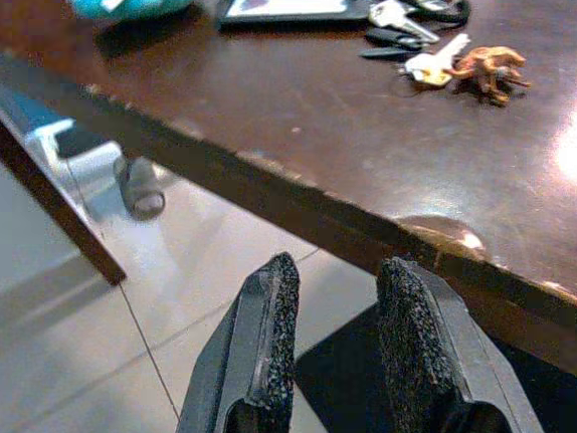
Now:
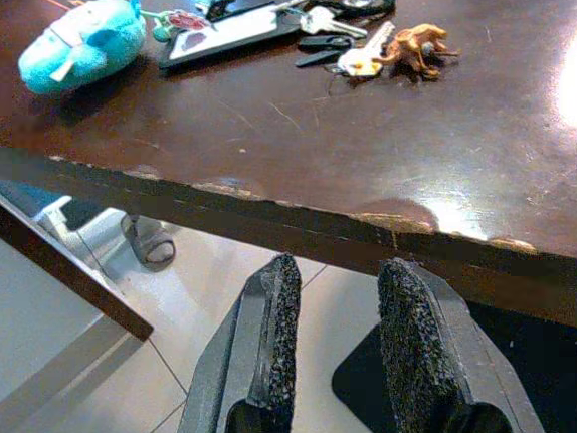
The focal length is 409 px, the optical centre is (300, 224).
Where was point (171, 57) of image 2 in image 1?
[228, 13]
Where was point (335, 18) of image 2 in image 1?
[407, 16]
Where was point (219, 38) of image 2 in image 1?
[282, 6]
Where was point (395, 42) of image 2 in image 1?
[469, 58]
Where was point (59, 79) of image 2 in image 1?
[111, 7]
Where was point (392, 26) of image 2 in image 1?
[467, 40]
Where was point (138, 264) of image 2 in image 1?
[123, 209]
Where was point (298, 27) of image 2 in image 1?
[366, 15]
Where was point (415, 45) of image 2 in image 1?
[491, 66]
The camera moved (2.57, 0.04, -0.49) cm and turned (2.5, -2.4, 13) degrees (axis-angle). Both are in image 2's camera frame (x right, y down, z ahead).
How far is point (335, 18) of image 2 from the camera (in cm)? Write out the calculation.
Same point in image 1: (407, 16)
Lens distortion: small
Without the rotation = (407, 16) rotated by (-2.5, 2.4, -13) degrees = (376, 16)
Parallax in x = 376 − 335 = 41 px
Pixels from centre = 376 − 300 = 76 px
Depth = (focal length × move right − pixels from centre × move ahead) / parallax = (409 × 2.57 − 76 × (-0.49)) / 41 = (1051.13 − (-37.24)) / 41 = 1088.37 / 41 = 26.5 cm
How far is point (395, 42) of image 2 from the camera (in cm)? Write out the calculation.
Same point in image 1: (469, 58)
Lens distortion: small
Without the rotation = (469, 58) rotated by (-2.5, 2.4, -13) degrees = (446, 40)
Parallax in x = 446 − 395 = 51 px
Pixels from centre = 446 − 300 = 146 px
Depth = (focal length × move right − pixels from centre × move ahead) / parallax = (409 × 2.57 − 146 × (-0.49)) / 51 = (1051.13 − (-71.54)) / 51 = 1122.67 / 51 = 22.0 cm
